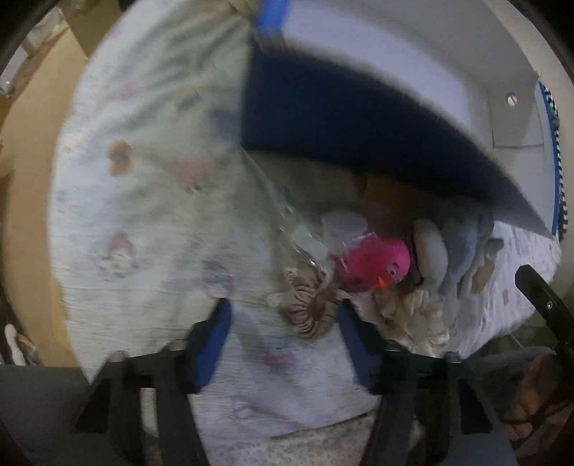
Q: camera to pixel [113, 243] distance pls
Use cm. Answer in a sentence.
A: The depth of pixel [113, 243] is 11.3 cm.
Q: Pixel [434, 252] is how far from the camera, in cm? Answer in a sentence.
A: The range from the camera to pixel [434, 252] is 11.1 cm.
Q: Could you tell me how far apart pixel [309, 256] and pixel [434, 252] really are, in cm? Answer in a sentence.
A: distance from pixel [309, 256] to pixel [434, 252] is roughly 7.8 cm
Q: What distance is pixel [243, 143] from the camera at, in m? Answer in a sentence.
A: Looking through the camera, pixel [243, 143] is about 0.129 m away.
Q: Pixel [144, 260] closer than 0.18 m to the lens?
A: yep
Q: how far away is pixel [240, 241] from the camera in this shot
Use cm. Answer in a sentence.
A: From where the picture was taken, pixel [240, 241] is about 13.1 cm away.
